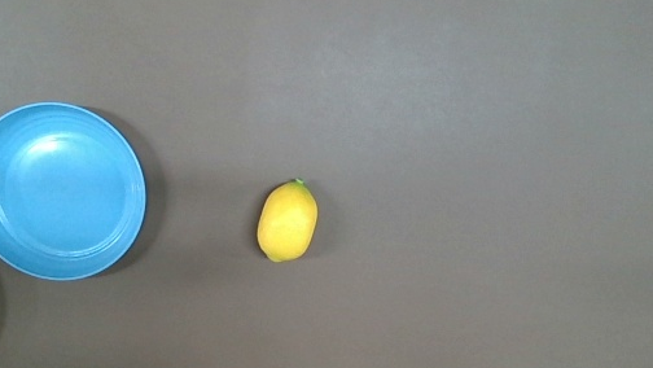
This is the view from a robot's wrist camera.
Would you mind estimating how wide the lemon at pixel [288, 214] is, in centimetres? Approximately 5.8cm.
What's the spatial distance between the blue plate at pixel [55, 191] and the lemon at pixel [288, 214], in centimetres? I get 27.4cm.
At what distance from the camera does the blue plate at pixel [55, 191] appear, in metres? 0.573m.
